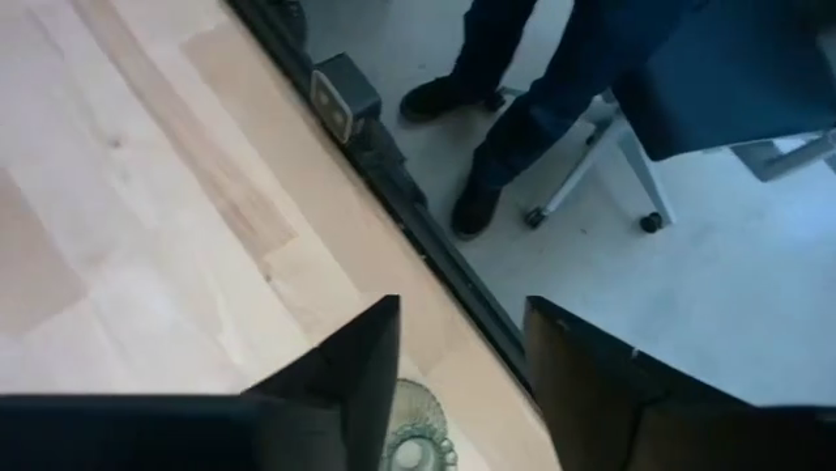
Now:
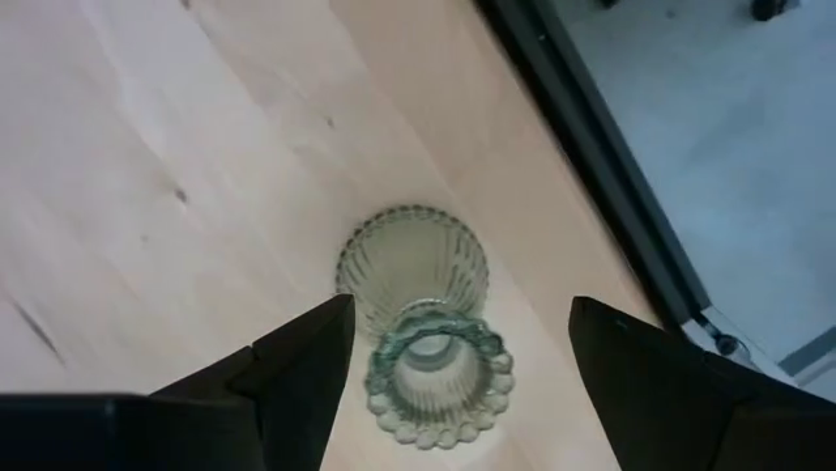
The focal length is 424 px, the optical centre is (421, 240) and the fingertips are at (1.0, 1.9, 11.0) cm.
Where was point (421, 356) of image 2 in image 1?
[405, 468]
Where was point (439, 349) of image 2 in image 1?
[420, 465]
